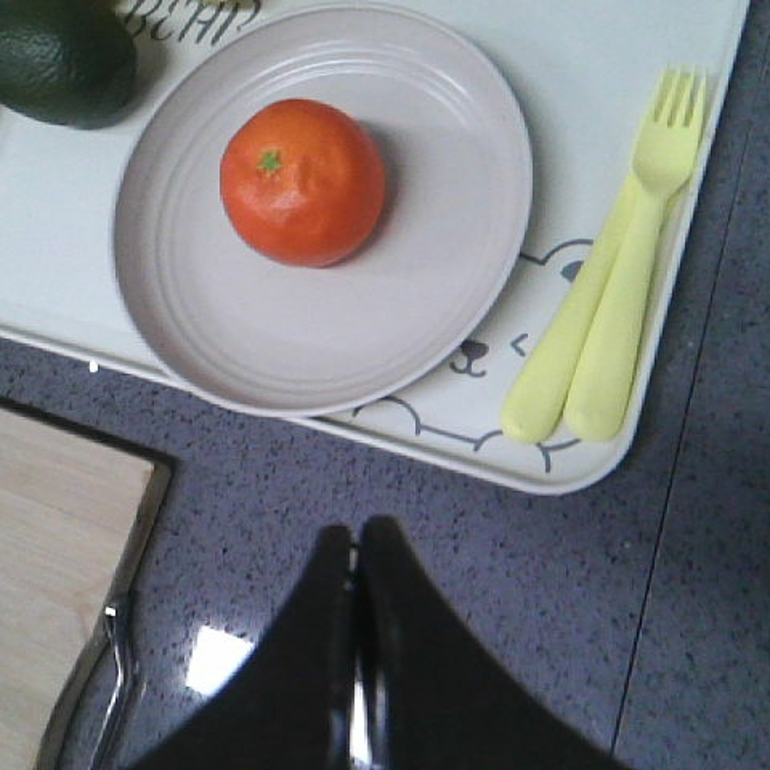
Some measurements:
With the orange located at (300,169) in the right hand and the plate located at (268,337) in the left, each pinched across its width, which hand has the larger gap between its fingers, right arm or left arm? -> Left arm
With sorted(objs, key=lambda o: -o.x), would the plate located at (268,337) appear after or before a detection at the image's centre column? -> After
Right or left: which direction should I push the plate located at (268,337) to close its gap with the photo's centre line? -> Right
